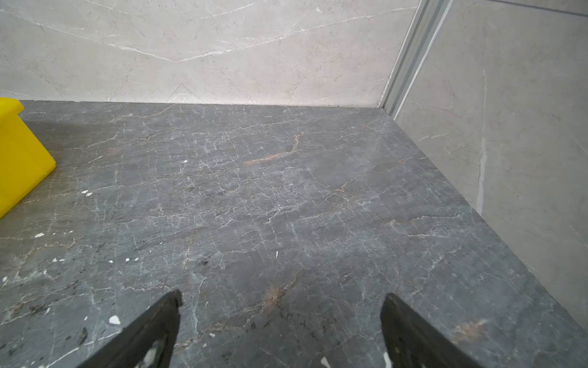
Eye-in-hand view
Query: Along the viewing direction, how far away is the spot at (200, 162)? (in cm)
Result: 28.0 centimetres
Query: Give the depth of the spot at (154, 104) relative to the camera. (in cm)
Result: 38.1 centimetres
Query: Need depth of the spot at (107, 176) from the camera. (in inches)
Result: 10.0 inches
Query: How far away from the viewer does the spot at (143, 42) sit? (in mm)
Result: 352 millimetres
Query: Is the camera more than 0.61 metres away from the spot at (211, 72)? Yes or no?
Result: no
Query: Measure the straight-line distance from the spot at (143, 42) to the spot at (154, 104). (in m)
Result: 0.094 metres
